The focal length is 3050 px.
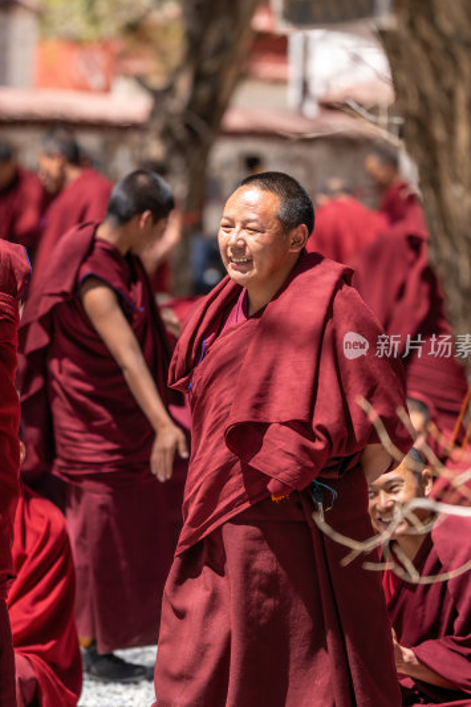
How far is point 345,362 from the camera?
7.09 metres

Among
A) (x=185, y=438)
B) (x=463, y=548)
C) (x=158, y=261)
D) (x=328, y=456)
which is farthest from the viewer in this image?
(x=158, y=261)

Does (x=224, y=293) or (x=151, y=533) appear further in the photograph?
(x=151, y=533)

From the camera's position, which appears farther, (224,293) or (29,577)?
(29,577)

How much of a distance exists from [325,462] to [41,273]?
4978mm

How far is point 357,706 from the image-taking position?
23.2 feet

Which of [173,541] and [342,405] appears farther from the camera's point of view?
[173,541]

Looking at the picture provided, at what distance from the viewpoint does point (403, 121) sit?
4338 millimetres

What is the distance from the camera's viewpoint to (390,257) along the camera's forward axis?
14767mm

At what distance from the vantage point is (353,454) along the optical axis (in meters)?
7.29

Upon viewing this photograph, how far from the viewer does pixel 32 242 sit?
2001cm

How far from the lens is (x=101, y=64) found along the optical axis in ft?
201

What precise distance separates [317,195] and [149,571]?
490 inches

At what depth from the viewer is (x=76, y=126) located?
40.4m

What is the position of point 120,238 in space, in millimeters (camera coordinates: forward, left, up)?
(11338, 430, 430)

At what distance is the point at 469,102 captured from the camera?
4128mm

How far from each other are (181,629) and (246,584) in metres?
0.31

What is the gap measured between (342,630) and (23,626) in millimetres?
2701

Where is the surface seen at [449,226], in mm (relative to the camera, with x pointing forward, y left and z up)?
(4324, -303, 181)

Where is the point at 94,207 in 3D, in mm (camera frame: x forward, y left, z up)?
(16443, 759, 788)

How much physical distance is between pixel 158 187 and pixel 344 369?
4.29 meters

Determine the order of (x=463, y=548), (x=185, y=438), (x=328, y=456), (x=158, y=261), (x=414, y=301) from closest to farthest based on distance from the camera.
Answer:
(x=328, y=456), (x=463, y=548), (x=185, y=438), (x=414, y=301), (x=158, y=261)

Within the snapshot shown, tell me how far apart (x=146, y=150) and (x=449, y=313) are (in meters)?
20.2
